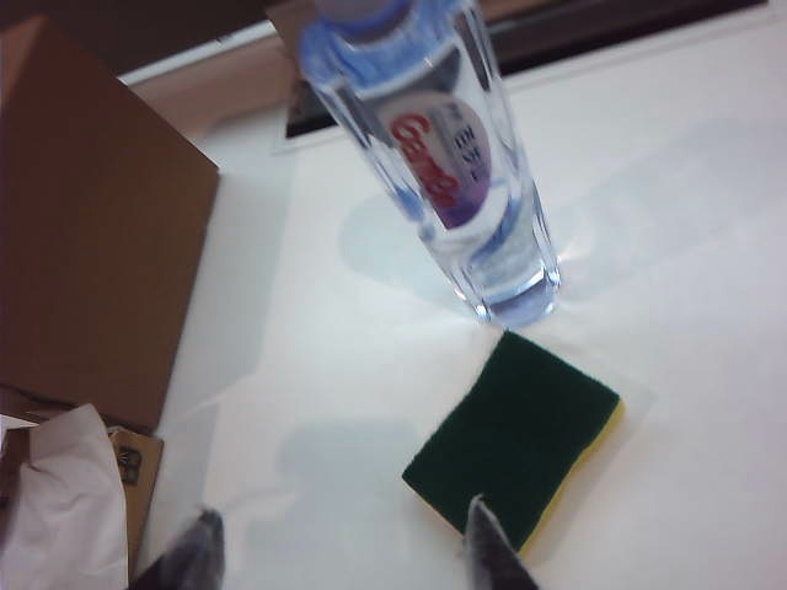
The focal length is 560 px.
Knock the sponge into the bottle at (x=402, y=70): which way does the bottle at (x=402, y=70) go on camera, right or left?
left
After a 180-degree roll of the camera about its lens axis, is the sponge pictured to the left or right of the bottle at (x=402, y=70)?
left
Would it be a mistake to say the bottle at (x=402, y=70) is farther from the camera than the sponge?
yes
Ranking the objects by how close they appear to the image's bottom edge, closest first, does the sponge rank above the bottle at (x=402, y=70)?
yes
